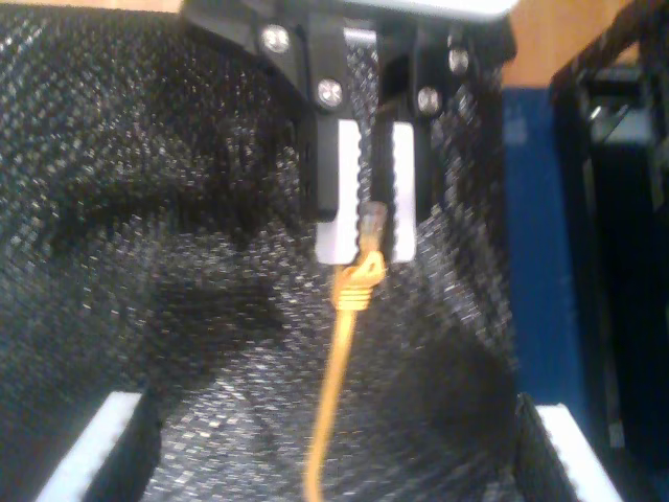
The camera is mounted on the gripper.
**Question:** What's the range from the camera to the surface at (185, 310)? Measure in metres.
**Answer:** Roughly 0.486 metres.

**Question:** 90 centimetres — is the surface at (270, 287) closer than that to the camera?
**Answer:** Yes.

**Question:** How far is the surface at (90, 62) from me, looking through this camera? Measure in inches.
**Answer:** Roughly 19.5 inches.

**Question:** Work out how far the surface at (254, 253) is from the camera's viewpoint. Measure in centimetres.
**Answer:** Roughly 50.5 centimetres.

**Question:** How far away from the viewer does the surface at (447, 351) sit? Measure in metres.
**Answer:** Roughly 0.532 metres.

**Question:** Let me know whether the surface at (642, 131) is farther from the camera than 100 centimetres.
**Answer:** No.

